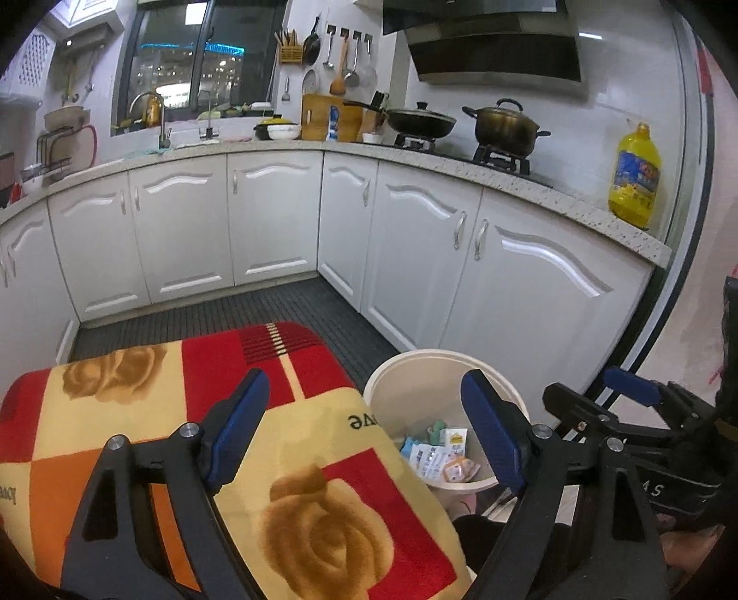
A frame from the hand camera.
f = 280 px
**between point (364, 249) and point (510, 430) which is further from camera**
Point (364, 249).

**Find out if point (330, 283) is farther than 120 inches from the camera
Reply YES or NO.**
NO.

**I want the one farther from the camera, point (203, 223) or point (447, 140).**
Point (447, 140).

